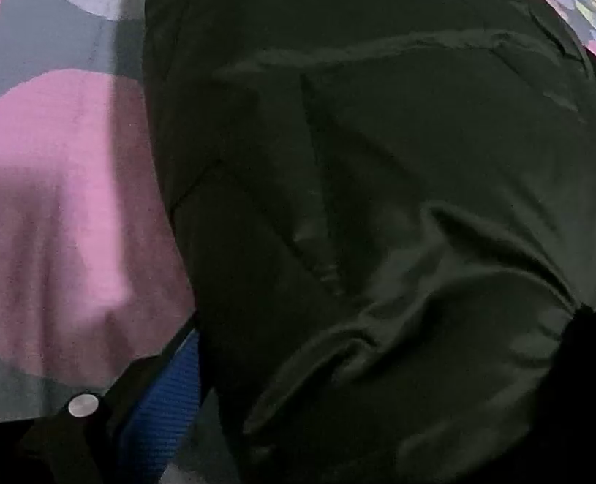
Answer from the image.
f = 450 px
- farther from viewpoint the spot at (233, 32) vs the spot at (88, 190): The spot at (88, 190).
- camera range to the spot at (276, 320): 0.09 m.
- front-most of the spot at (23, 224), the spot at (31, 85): The spot at (23, 224).
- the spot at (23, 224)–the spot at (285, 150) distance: 0.11 m.
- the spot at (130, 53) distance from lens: 0.20 m.
